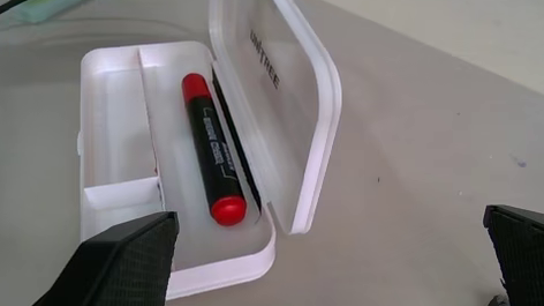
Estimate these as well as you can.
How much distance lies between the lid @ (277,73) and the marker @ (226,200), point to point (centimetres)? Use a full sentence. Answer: The actual distance between the lid @ (277,73) and the marker @ (226,200) is close to 6.5 cm.
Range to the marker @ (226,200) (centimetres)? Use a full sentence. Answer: The marker @ (226,200) is at a depth of 22.0 cm.
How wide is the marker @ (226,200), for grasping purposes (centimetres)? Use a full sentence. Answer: The width of the marker @ (226,200) is 1.7 cm.
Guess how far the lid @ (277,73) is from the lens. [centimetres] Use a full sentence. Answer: The depth of the lid @ (277,73) is 20.2 cm.
